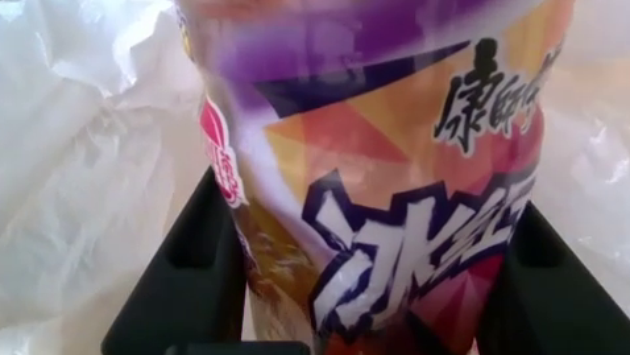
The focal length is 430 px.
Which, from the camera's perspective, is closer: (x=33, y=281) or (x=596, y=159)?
(x=33, y=281)

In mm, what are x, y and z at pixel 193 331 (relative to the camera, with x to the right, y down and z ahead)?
(-19, 25, 70)

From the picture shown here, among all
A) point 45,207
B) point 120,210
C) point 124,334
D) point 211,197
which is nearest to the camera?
point 124,334

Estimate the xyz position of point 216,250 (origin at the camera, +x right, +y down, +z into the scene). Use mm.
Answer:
(-20, 14, 87)

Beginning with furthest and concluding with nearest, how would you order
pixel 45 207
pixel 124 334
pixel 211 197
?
pixel 45 207 → pixel 211 197 → pixel 124 334

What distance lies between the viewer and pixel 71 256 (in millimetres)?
146

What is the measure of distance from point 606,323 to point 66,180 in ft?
0.476

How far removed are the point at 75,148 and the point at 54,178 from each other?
11 mm

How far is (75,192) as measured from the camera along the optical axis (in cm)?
14.1

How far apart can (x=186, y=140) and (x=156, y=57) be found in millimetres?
40

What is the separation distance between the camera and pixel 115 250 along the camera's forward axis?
163 millimetres

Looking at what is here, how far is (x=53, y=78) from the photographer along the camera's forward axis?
0.403 ft

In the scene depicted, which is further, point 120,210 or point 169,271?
point 120,210

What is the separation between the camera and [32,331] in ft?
0.442

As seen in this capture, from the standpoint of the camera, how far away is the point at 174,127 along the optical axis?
164mm

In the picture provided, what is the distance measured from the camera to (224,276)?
0.265ft

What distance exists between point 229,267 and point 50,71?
0.085 meters

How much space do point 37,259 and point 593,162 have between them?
20.2 centimetres

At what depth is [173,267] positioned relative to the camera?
0.082 meters

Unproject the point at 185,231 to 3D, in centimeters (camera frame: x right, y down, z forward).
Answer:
(-2.7, 1.1, 9.0)

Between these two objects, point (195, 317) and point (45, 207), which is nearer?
point (195, 317)

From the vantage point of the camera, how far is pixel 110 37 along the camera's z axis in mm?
128
